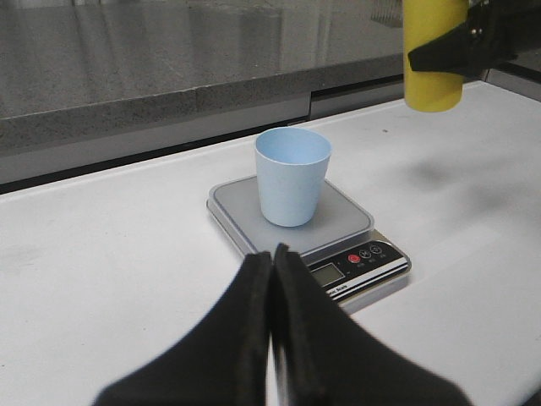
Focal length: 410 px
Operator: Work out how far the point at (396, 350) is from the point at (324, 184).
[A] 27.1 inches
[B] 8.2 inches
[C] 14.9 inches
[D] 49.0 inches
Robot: [B] 8.2 inches
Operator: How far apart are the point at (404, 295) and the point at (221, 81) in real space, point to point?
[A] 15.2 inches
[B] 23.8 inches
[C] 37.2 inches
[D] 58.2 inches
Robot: [A] 15.2 inches
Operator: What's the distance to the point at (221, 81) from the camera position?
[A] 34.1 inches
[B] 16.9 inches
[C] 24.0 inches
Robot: [C] 24.0 inches
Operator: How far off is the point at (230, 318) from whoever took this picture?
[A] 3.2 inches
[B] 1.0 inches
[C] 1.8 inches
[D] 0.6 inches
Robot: [A] 3.2 inches
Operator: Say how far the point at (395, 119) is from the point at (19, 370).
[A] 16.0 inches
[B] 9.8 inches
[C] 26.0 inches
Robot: [C] 26.0 inches
